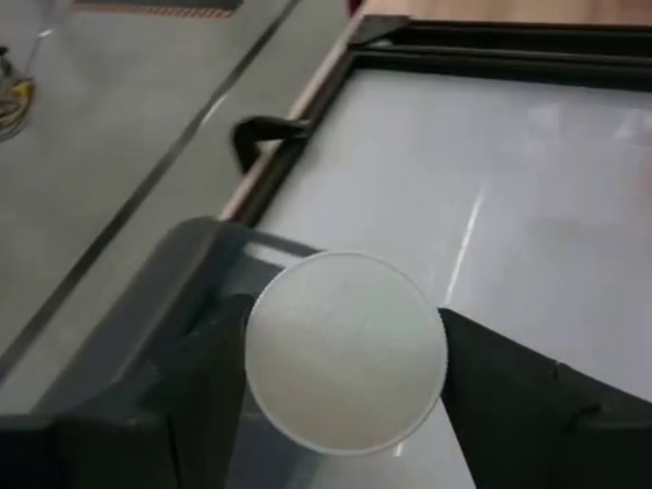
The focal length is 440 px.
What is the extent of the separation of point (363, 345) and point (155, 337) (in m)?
0.22

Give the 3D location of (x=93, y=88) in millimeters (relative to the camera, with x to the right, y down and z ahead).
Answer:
(-1240, -827, 2263)

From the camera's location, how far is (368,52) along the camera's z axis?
47.9 centimetres

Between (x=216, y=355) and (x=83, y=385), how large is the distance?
20.9 cm

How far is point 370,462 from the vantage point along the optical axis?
257 millimetres

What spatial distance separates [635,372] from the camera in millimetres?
262

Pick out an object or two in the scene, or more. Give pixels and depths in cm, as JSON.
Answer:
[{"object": "white cap", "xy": [347, 349], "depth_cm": 9.4}]

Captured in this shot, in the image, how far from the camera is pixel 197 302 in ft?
1.03

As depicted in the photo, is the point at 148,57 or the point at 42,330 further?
the point at 148,57

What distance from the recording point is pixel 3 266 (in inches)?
64.24

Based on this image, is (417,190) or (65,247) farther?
(65,247)

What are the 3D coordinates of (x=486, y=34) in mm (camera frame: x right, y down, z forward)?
(165, -216, 461)

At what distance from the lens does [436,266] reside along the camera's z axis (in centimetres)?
32.6

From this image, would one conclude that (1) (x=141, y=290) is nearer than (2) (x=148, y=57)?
Yes

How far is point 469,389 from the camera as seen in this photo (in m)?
0.09

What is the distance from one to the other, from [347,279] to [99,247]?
5.650ft

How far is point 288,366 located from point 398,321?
25 millimetres

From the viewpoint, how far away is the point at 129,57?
2.38 m
